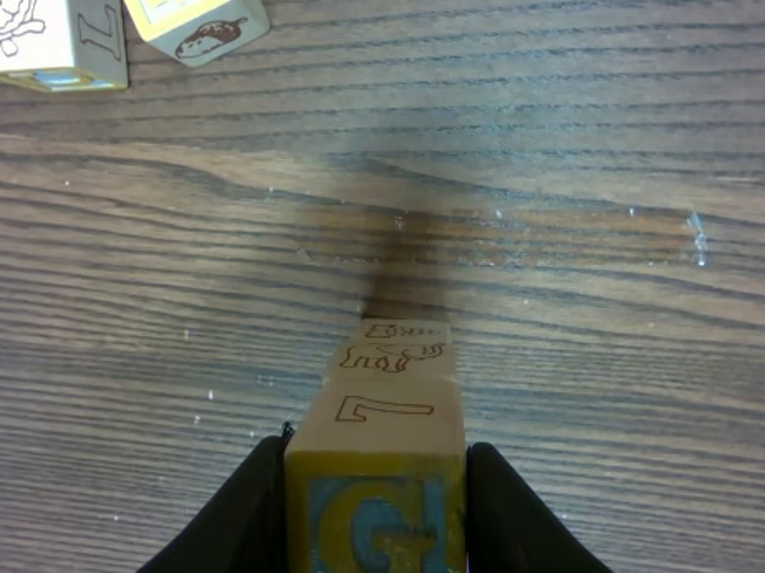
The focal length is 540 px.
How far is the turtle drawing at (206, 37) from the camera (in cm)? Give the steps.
True span ≈ 2.3 cm
Endpoints: (176, 52), (245, 19)
Apparent span = sqrt((245 - 176)^2 + (52 - 19)^2) = 76 px
Distance from the camera = focal length * true span / apparent span = 540 * 2.3 / 76 = 16.3 cm
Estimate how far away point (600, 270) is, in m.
0.17
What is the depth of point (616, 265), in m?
0.17
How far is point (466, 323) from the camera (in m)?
0.18
